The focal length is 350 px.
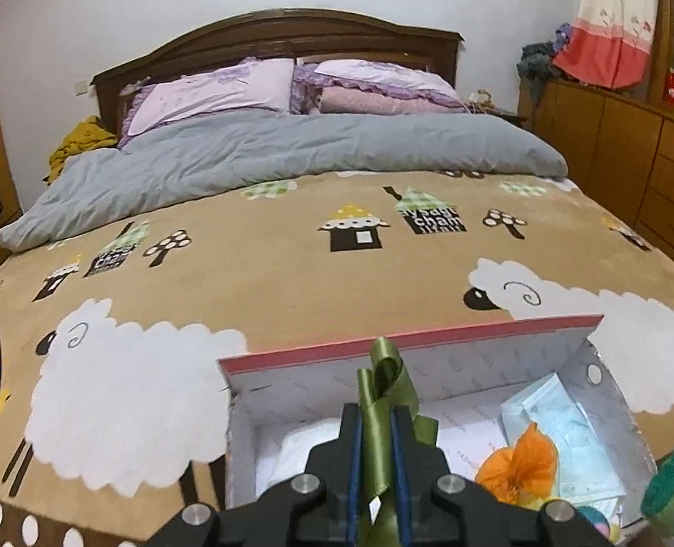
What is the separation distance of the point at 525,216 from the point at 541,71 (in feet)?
5.451

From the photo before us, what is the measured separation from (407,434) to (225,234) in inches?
21.66

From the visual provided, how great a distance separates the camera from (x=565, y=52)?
139.7 centimetres

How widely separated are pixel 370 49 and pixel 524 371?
1990 millimetres

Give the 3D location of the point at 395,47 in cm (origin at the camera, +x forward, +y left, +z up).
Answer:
(170.6, -29.4, 132.1)

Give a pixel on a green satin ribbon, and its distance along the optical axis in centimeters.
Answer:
[385, 373], 11.6 centimeters

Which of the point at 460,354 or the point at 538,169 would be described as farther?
the point at 538,169

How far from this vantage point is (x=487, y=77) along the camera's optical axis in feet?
6.038

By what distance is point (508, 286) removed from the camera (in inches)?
16.11

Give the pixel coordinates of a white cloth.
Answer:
[299, 449]

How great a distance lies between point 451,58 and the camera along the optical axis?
175.9cm

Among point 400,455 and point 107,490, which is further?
point 107,490

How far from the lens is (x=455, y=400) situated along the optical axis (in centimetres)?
26.4

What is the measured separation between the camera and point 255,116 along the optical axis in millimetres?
1166

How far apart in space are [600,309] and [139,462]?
54.7 cm

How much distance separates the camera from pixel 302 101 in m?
1.331

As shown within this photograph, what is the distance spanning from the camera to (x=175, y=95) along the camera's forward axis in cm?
122.3

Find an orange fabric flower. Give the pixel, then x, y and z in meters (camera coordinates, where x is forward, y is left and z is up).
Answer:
[523, 465], at (0.164, -0.110, -0.112)

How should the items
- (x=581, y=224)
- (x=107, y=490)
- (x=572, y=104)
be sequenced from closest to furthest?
(x=107, y=490), (x=581, y=224), (x=572, y=104)

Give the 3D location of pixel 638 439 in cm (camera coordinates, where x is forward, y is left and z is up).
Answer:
(16.5, -22.2, -11.4)
